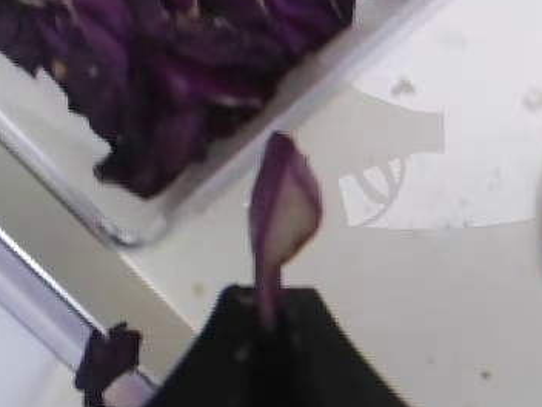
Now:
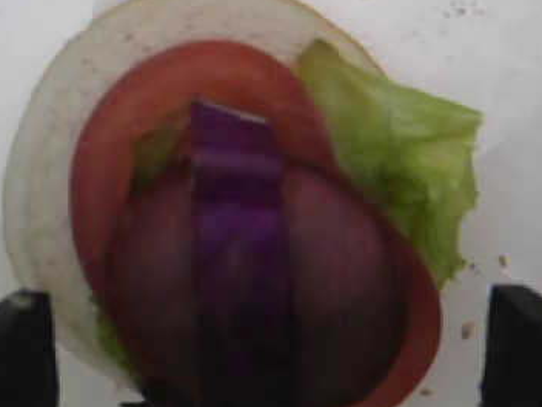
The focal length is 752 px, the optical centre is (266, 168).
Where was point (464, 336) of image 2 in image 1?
out of view
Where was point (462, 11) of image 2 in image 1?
out of view
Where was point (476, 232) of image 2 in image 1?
out of view
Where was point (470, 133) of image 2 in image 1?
out of view
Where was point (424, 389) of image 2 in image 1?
out of view
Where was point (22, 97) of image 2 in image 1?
out of view
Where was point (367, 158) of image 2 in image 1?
out of view
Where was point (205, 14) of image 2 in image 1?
out of view
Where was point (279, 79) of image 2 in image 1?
out of view
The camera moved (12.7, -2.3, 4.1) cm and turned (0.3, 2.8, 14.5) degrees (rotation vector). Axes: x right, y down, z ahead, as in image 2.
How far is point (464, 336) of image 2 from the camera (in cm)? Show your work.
In image 1: out of view, so can't triangulate
Estimated depth ~ 19.2 cm
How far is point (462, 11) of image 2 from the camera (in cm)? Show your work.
In image 1: out of view, so can't triangulate
Estimated depth ~ 17.6 cm
